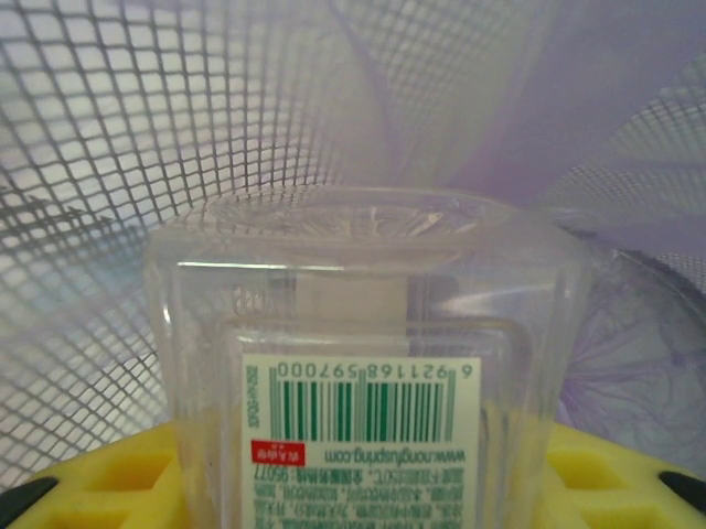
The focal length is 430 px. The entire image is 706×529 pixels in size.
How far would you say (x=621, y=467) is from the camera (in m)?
0.06

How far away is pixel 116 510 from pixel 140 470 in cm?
1.4

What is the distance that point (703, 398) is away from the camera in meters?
0.23

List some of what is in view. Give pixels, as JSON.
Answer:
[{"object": "clear square bottle", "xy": [364, 331]}]

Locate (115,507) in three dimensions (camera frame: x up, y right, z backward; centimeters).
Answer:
(-3.2, -3.1, -5.7)

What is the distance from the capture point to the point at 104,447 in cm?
7.2

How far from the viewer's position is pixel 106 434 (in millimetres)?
210

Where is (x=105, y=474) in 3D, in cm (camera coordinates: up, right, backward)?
(-3.2, -3.8, -6.6)

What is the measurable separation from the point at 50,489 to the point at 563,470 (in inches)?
3.05

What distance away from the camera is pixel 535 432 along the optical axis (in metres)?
0.07

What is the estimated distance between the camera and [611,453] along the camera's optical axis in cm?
6.8

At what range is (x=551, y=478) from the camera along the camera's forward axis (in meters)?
0.06

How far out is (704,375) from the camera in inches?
8.99
